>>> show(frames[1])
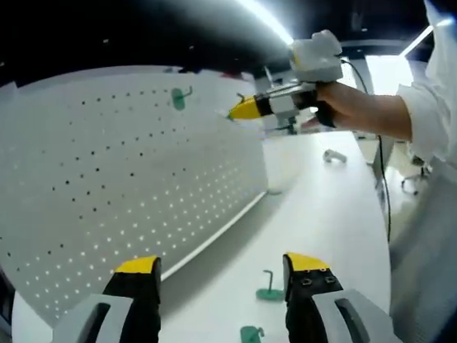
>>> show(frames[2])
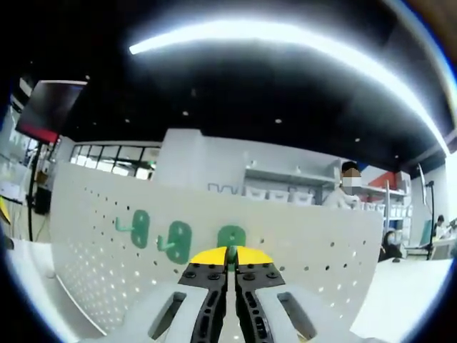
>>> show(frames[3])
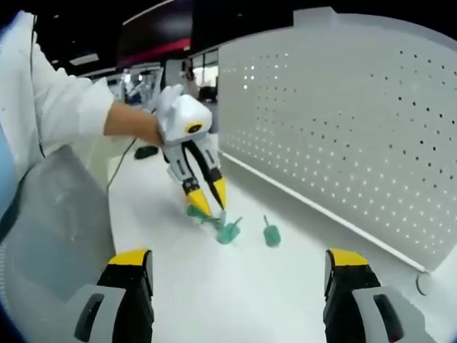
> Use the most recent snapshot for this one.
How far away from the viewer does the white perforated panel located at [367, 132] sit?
approx. 210 mm
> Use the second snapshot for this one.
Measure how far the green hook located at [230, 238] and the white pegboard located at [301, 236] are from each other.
approx. 66 mm
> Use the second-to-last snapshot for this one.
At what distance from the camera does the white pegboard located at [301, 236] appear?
approx. 124 mm
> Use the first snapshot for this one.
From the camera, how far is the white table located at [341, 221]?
approx. 331 mm
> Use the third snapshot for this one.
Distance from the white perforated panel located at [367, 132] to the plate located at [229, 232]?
approx. 287 mm
